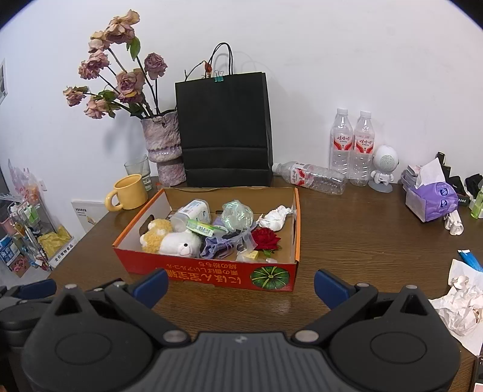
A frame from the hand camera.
[request] If a pointer landed on the crumpled tissue when it was meant for the plush sheep, which direction would correct it, left or right?
[reply] Left
[request] If the robot exchanged the positions of the plush sheep and the purple tissue pack, would the plush sheep appear on the right or left of the purple tissue pack?
[reply] Right
[request] Reading the scene left to right like a line of text, which comes first, the red rose near (266, 237) or the purple tissue pack?
[reply] The red rose
